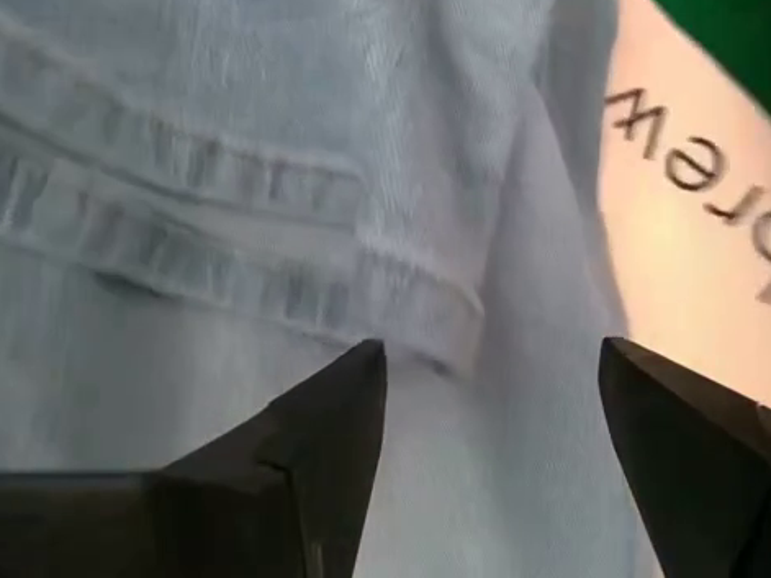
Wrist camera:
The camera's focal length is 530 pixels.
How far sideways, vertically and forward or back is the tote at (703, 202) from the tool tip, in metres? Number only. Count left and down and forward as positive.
(-0.089, -0.014, +0.104)
